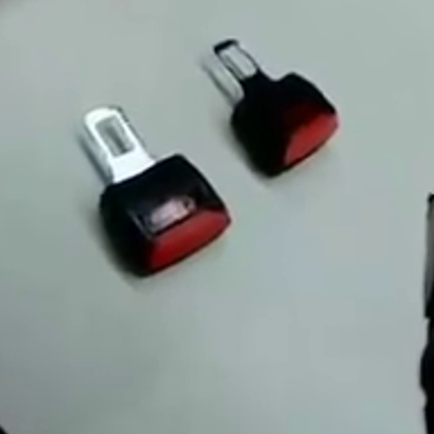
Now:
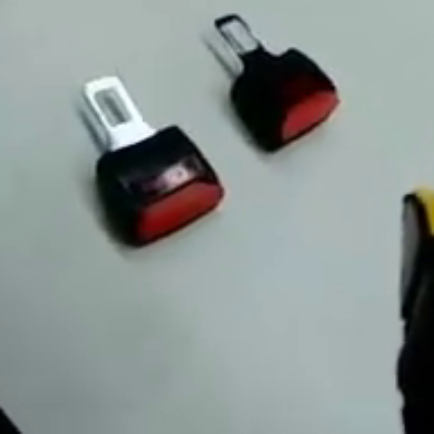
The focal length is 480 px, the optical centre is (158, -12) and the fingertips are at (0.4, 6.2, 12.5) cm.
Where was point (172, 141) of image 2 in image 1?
[177, 170]
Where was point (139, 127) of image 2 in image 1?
[141, 157]
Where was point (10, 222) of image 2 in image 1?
[13, 254]
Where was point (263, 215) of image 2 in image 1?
[269, 239]
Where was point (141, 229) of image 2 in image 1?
[150, 259]
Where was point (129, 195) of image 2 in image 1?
[138, 226]
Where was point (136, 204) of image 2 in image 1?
[145, 235]
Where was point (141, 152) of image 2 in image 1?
[146, 182]
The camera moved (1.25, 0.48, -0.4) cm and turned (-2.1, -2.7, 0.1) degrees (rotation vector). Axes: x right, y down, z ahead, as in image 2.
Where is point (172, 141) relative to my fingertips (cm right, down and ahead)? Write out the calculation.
Same point in image 1: (177, 170)
Lens distortion: significant, but it mostly cancels in the depth
Corrected for the turn = (177, 170) rotated by (2.1, 2.7, -0.1) degrees = (200, 151)
Parallax in x = 200 − 172 = 28 px
Pixels from centre = 200 − 158 = 42 px
Depth = (focal length × move right − pixels from centre × move ahead) ÷ parallax = (480 × 1.25 − 42 × (-0.4)) ÷ 28 = (600 − (-16.8)) ÷ 28 = 616.8 ÷ 28 = 22.0 cm
Right of the camera ≈ 0.7 cm
Down from the camera ≈ 7.3 cm
From the fingertips = (right, down, depth) − fingertips = (0.7, 7.3, 22.0) − (0.4, 6.2, 12.5) = (0.3, 1.1, 9.5) cm
If I closed now, would that point be between the fingertips? no
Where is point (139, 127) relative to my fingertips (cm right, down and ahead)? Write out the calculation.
Same point in image 1: (141, 157)
Lens distortion: small
Corrected for the turn = (141, 157) rotated by (2.1, 2.7, -0.1) degrees = (164, 137)
Parallax in x = 164 − 139 = 25 px
Pixels from centre = 164 − 158 = 6 px
Depth = (focal length × move right − pixels from centre × move ahead) ÷ parallax = (480 × 1.25 − 6 × (-0.4)) ÷ 25 = (600 − (-2.4)) ÷ 25 = 602.4 ÷ 25 = 24.1 cm
Right of the camera ≈ -1.0 cm
Down from the camera ≈ 7.2 cm
From the fingertips = (right, down, depth) − fingertips = (-1.0, 7.2, 24.1) − (0.4, 6.2, 12.5) = (-1.4, 1.0, 11.6) cm
If I closed now, would that point be between the fingertips? no
